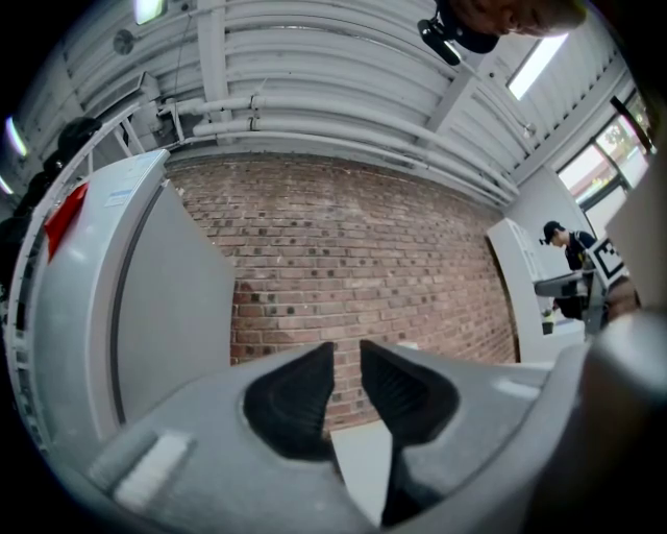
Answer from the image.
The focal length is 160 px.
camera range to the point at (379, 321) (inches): 28.9
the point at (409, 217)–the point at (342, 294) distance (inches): 29.9
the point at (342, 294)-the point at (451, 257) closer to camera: point at (342, 294)
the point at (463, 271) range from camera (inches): 39.8
